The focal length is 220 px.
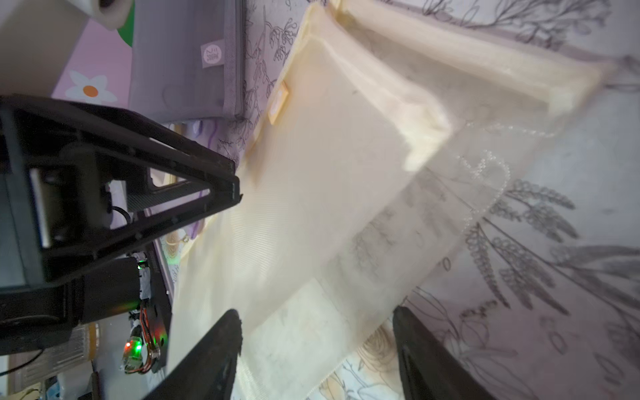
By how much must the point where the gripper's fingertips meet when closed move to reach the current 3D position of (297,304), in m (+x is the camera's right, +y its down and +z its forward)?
(-0.012, 0.011, 0.041)

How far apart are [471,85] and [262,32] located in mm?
152

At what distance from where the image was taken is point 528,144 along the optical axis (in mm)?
75

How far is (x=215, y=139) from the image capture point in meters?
0.208

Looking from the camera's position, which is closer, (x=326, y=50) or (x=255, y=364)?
(x=326, y=50)

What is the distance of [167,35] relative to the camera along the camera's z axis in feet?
0.670

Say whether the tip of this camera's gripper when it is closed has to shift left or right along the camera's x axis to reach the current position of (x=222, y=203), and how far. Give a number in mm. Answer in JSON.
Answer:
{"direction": "left", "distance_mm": 58}

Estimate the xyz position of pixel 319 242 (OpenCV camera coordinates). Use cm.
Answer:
(0.2, 2.4, 12.8)

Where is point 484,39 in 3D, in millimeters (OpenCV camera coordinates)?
(62, -54, 83)

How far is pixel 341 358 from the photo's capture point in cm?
11.6

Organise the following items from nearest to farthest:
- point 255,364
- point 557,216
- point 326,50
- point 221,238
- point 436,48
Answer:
point 557,216 < point 436,48 < point 326,50 < point 255,364 < point 221,238

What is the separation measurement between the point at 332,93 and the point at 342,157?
3.5cm

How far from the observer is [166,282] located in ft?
0.886

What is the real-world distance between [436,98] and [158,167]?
13.3cm

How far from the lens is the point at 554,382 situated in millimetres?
69

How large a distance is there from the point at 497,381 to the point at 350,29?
0.156 metres

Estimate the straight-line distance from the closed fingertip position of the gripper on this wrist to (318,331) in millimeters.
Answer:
37

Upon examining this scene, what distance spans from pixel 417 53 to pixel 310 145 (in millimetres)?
67

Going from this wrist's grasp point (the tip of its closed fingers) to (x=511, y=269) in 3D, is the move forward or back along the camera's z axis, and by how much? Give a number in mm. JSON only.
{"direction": "back", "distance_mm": 19}

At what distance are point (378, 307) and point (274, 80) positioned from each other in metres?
0.148

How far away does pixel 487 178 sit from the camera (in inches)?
3.20

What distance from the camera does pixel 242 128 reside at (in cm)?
18.2

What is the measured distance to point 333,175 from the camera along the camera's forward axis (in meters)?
0.123

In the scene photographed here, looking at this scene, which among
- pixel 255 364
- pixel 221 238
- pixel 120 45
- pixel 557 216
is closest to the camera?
pixel 557 216

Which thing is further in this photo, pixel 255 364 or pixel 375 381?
pixel 255 364

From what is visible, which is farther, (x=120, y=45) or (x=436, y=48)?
(x=120, y=45)

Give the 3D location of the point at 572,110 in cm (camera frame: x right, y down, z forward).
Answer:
(7.9, -2.5, 6.9)
